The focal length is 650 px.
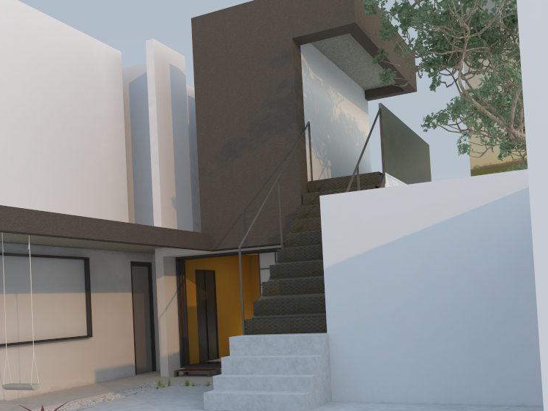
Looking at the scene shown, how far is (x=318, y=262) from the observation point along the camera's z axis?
8082 millimetres

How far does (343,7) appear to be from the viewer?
9.65m

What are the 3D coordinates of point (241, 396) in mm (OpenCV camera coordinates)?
(-335, 1957, 6472)

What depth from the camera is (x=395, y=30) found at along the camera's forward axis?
30.0 ft

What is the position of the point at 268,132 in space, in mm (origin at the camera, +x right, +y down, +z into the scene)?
(-83, -1096, 9971)

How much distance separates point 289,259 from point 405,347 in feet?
7.89

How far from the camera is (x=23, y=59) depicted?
9845 millimetres

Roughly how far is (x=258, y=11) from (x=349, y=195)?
175 inches

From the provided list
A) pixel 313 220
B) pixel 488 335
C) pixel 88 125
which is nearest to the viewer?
pixel 488 335

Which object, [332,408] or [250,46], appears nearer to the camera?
[332,408]

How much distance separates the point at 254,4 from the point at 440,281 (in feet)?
18.9

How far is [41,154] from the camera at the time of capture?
32.5 feet

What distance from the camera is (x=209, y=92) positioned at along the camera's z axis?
414 inches

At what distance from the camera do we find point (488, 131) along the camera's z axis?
15.5 metres

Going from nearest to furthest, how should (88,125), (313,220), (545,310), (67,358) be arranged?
(545,310) → (313,220) → (67,358) → (88,125)

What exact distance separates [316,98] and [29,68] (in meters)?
4.39

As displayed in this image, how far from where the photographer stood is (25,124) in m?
9.70

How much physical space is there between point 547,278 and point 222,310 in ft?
34.4

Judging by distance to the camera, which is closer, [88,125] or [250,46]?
[250,46]

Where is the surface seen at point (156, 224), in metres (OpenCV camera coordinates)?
(-2.01, 0.33, 11.10)

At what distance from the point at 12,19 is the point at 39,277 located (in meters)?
3.77

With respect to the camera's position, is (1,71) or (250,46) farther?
(250,46)

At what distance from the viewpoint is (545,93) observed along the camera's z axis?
2445mm
